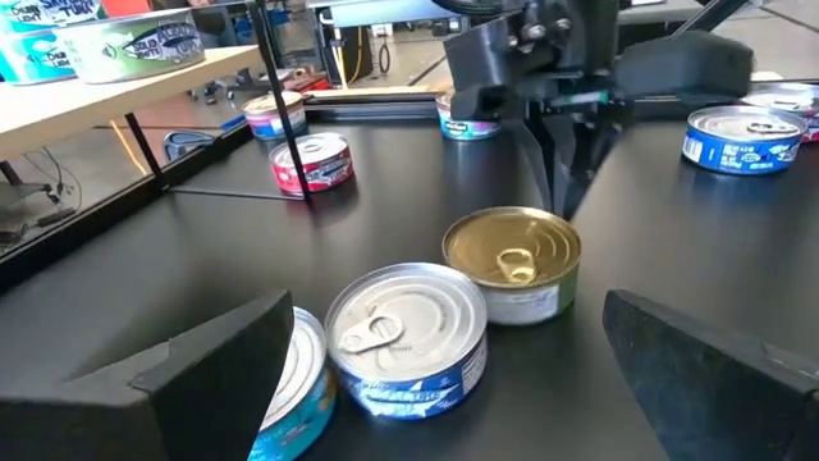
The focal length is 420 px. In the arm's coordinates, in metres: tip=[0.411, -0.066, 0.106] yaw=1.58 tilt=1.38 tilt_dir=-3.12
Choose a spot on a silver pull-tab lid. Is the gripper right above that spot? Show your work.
Silver pull-tab lid: at (360, 338)
Where the gripper would land: below the image
Gap right in the image ≈ -0.043 m
Gap up in the image ≈ 0.069 m
Image right, in the arm's axes = (cos(yaw), sin(yaw)) = (cos(1.58), sin(1.58)) = (-0.009, 1.000)
Image up, in the arm's axes = (-sin(yaw), cos(yaw)) = (-1.000, -0.009)
Move = gap right * image right + gap up * image up = -0.043 * (-0.009, 1.000) + 0.069 * (-1.000, -0.009) = (-0.069, -0.044) m
Goal = tip + move = (0.411, -0.066) + (-0.069, -0.044) = (0.342, -0.110) m
Length of the move = sqrt((-0.069)^2 + (-0.044)^2) = 0.082 m
Lined up (within 0.02 m)? 0.082 >= 0.02, so no
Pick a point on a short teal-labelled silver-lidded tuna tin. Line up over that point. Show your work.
Short teal-labelled silver-lidded tuna tin: at (302, 404)
Where the gripper would land: below the image
Gap right in the image ≈ -0.066 m
Gap up in the image ≈ 0.035 m
Image right, in the arm's axes = (cos(yaw), sin(yaw)) = (cos(1.58), sin(1.58)) = (-0.009, 1.000)
Image up, in the arm's axes = (-sin(yaw), cos(yaw)) = (-1.000, -0.009)
Move = gap right * image right + gap up * image up = -0.066 * (-0.009, 1.000) + 0.035 * (-1.000, -0.009) = (-0.034, -0.066) m
Goal = tip + move = (0.411, -0.066) + (-0.034, -0.066) = (0.377, -0.132) m
Length of the move = sqrt((-0.034)^2 + (-0.066)^2) = 0.074 m
Lined up before moving (within 0.02 m)? 0.074 >= 0.02, so no
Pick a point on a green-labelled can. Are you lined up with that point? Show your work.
Green-labelled can: at (143, 45)
Where the gripper would land: below the image
Gap right in the image ≈ -0.184 m
Gap up in the image ≈ 0.211 m
Image right, in the arm's axes = (cos(yaw), sin(yaw)) = (cos(1.58), sin(1.58)) = (-0.009, 1.000)
Image up, in the arm's axes = (-sin(yaw), cos(yaw)) = (-1.000, -0.009)
Move = gap right * image right + gap up * image up = -0.184 * (-0.009, 1.000) + 0.211 * (-1.000, -0.009) = (-0.209, -0.186) m
Goal = tip + move = (0.411, -0.066) + (-0.209, -0.186) = (0.202, -0.252) m
Length of the move = sqrt((-0.209)^2 + (-0.186)^2) = 0.280 m
Lined up (within 0.02 m)? 0.280 >= 0.02, so no
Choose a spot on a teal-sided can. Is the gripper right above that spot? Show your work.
Teal-sided can: at (35, 63)
Where the gripper would land: below the image
Gap right in the image ≈ -0.285 m
Gap up in the image ≈ 0.238 m
Image right, in the arm's axes = (cos(yaw), sin(yaw)) = (cos(1.58), sin(1.58)) = (-0.009, 1.000)
Image up, in the arm's axes = (-sin(yaw), cos(yaw)) = (-1.000, -0.009)
Move = gap right * image right + gap up * image up = -0.285 * (-0.009, 1.000) + 0.238 * (-1.000, -0.009) = (-0.235, -0.287) m
Goal = tip + move = (0.411, -0.066) + (-0.235, -0.287) = (0.176, -0.353) m
Length of the move = sqrt((-0.235)^2 + (-0.287)^2) = 0.371 m
Lined up (within 0.02 m)? 0.371 >= 0.02, so no
